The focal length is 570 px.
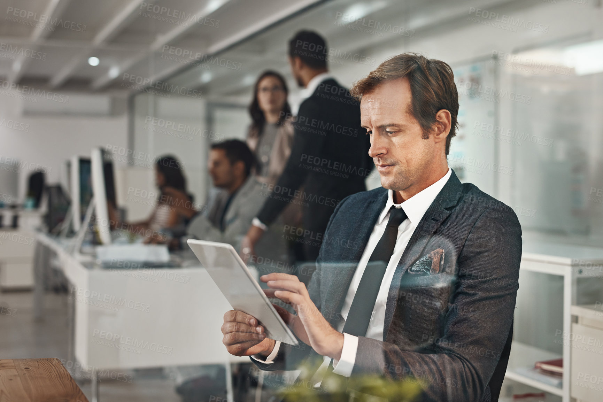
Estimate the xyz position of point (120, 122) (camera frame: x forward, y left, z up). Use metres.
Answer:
(5.25, 1.68, 0.73)

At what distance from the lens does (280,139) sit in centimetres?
295

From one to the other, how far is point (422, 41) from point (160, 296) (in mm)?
1863

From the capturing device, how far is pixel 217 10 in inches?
188

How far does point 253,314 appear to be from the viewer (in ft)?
3.41

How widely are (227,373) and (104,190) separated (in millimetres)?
1008

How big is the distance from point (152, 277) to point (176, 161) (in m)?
2.53

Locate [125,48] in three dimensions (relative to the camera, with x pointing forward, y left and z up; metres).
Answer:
(5.23, 1.63, 1.41)

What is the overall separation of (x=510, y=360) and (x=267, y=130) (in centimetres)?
223

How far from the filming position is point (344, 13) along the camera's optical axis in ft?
12.9

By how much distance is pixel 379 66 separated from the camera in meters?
1.19

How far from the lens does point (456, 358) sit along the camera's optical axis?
0.99 m

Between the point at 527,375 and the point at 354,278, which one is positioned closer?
the point at 354,278

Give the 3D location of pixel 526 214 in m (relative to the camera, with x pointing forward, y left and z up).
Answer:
(2.49, -0.99, -0.06)

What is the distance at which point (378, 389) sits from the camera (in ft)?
3.14

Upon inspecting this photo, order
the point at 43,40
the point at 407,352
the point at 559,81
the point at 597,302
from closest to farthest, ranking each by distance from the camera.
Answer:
the point at 407,352, the point at 597,302, the point at 559,81, the point at 43,40

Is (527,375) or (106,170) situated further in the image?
(106,170)

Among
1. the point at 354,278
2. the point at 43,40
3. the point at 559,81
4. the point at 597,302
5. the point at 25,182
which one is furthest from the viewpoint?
the point at 25,182

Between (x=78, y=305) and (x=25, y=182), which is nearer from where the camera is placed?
(x=78, y=305)

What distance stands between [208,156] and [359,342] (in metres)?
4.56

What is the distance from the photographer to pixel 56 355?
354 cm

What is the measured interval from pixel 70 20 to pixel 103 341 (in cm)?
343

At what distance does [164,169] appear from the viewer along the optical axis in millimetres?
4348
